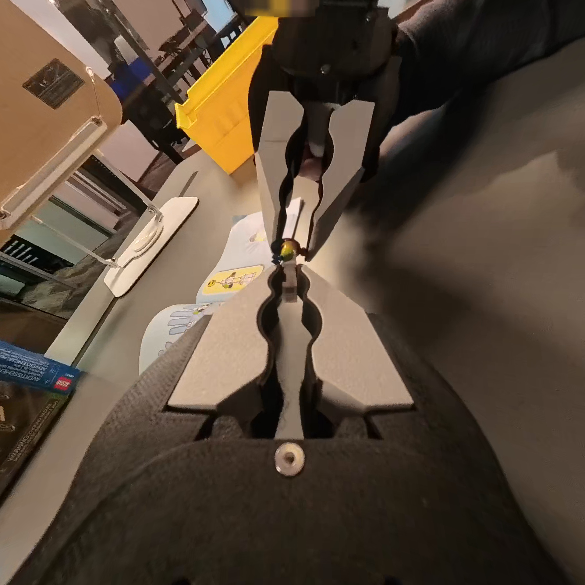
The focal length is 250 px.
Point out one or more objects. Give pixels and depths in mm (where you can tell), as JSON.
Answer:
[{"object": "grey table", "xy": [474, 253], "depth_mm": 151}, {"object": "clear stand", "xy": [152, 247]}, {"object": "small minifigure", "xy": [287, 253], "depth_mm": 138}, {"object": "blue set box", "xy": [28, 379], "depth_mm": 292}, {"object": "yellow bin", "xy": [221, 110], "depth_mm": 368}, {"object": "open blue instruction booklet", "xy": [234, 278], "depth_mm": 253}]

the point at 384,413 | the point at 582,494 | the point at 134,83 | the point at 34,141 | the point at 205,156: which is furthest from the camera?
the point at 134,83

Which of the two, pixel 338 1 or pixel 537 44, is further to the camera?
pixel 537 44

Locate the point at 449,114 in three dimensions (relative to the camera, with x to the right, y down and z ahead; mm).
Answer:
(145, -164, 226)

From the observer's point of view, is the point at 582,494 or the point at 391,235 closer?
the point at 582,494

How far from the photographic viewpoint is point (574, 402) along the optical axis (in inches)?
3.94

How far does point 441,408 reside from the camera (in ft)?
0.209

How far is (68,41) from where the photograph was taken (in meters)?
3.809

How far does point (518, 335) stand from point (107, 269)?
67.7 cm

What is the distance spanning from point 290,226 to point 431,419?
0.228 metres

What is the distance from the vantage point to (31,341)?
1994mm

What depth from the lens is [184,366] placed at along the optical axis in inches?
2.93

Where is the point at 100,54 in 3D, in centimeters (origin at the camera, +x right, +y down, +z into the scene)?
(-308.0, -380.2, 392.9)

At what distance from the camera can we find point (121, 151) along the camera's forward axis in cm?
407.2

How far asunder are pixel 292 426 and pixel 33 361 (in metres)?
0.352

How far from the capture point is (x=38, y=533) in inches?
8.70

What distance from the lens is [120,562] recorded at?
0.125ft

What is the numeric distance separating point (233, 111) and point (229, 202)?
0.135 metres
